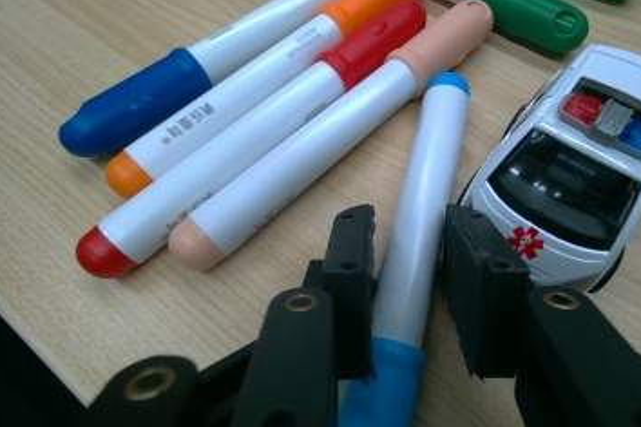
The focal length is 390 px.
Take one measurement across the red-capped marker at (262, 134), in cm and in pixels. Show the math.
Physical span ≈ 13.8 cm
Edge pixels: (86, 268), (424, 13)
Apparent span = √((424 − 86)² + (268 − 13)²) = 423 px
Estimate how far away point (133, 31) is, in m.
0.16
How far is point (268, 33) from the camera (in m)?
0.14
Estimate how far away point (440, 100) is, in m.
0.13
